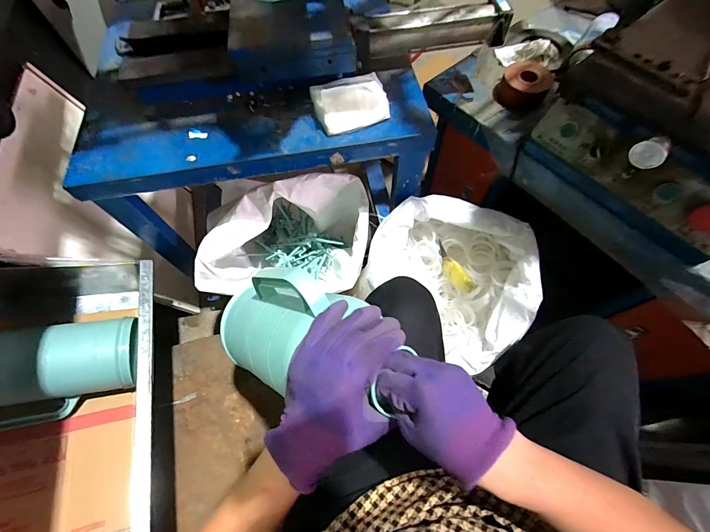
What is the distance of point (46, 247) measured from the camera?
72.4cm

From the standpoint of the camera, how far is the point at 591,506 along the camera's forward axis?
270mm

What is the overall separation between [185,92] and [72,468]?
787 millimetres

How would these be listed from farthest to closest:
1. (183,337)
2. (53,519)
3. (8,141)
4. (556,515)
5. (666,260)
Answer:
(183,337) → (8,141) → (53,519) → (666,260) → (556,515)

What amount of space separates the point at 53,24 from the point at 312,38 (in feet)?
3.54

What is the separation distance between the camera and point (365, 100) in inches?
22.11

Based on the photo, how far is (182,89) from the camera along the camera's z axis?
1.898 feet

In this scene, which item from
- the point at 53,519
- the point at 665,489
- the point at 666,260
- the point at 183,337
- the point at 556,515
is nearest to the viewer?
the point at 556,515

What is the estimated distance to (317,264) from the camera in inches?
33.93

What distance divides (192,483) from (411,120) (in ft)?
3.21

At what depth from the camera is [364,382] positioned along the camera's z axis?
0.29 m

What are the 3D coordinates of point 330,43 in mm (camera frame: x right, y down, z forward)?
(-39, -352, 511)

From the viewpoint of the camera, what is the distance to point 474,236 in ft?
2.53

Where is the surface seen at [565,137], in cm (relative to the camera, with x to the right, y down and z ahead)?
(38.0, -23.3, 58.4)

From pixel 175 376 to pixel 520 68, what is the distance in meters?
1.14

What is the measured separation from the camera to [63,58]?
3.451ft

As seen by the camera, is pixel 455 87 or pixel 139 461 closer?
pixel 139 461

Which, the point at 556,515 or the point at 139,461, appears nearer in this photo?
the point at 556,515

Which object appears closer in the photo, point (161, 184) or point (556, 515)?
point (556, 515)

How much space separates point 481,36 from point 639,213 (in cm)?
41.8

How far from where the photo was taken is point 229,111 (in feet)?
1.97

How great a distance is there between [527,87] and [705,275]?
459mm

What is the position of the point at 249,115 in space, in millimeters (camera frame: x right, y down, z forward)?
(-194, -277, 593)
